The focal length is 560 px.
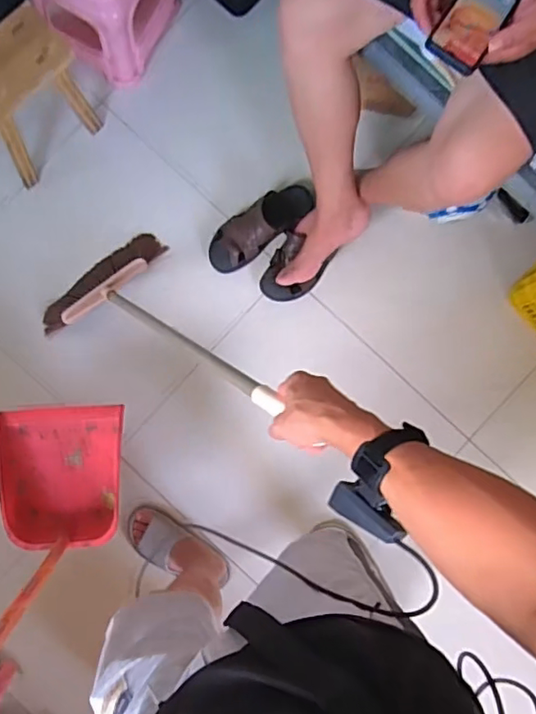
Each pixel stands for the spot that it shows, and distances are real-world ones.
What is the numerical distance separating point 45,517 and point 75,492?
8.2cm

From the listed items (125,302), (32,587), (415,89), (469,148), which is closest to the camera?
(32,587)

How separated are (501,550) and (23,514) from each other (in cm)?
95.9

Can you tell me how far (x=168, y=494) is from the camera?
4.188 feet

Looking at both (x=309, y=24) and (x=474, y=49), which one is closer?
(x=474, y=49)

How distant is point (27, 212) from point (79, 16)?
0.425 metres

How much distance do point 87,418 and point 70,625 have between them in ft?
1.911

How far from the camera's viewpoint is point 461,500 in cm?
40.1

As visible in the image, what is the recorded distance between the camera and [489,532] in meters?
0.375

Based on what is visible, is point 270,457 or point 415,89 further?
point 270,457

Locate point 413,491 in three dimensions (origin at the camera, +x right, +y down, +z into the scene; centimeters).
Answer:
(11.0, 10.5, 43.6)

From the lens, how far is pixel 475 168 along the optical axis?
0.946m

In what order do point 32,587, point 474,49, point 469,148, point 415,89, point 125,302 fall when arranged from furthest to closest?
point 125,302 → point 415,89 → point 469,148 → point 474,49 → point 32,587

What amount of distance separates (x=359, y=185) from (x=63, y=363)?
2.505 ft

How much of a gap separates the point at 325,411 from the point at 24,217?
1134 millimetres

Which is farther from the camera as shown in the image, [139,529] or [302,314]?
[302,314]

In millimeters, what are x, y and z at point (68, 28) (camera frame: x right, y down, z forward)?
(-443, -708, 1308)

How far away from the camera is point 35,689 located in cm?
119.2

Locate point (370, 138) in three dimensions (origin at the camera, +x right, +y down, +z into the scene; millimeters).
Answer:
(242, -525, 1526)

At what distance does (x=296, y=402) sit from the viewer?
576 mm

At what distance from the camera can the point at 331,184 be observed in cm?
123.0

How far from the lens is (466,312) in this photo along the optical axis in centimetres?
155.2

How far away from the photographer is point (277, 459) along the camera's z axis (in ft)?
4.129
